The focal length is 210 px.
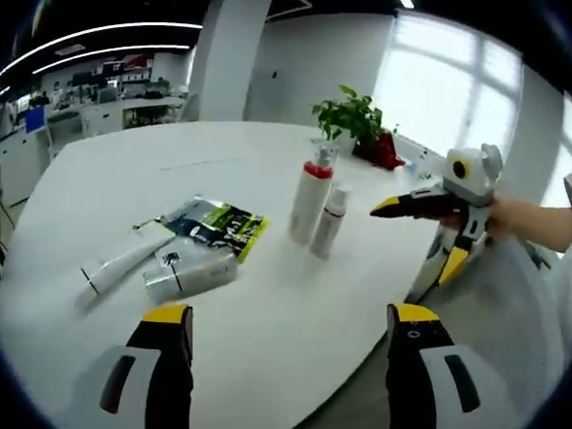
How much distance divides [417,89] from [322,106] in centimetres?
173.5

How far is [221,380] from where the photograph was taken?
145mm

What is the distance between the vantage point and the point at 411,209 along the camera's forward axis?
0.26m

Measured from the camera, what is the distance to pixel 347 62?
6.973ft

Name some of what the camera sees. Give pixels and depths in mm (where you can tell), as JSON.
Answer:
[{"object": "pale bottle", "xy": [191, 275], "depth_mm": 218}, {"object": "tall white bottle", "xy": [310, 193], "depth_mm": 304}, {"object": "small white pump bottle", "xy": [329, 221], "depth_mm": 292}, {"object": "grey mesh chair", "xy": [519, 301]}, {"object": "white round table", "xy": [102, 164]}, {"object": "green-yellow sachet pack", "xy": [220, 229], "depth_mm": 327}]

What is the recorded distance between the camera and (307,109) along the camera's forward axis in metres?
2.78

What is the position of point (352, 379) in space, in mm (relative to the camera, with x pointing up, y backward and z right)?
(-192, -172, 75)

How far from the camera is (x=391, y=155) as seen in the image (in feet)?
3.15

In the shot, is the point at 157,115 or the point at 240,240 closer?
the point at 240,240

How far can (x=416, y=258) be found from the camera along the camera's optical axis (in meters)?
0.38

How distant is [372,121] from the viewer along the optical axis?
85.8 centimetres

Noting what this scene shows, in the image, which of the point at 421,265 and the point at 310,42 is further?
the point at 310,42

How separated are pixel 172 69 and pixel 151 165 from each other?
224.49 inches

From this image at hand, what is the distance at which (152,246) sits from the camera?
249 mm

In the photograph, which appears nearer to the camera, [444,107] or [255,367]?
[255,367]

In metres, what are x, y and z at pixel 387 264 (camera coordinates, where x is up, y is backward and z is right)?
(-0.094, -0.346, 0.191)

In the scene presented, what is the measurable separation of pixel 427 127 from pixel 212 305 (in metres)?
2.53

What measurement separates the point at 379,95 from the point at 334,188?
250.2 centimetres
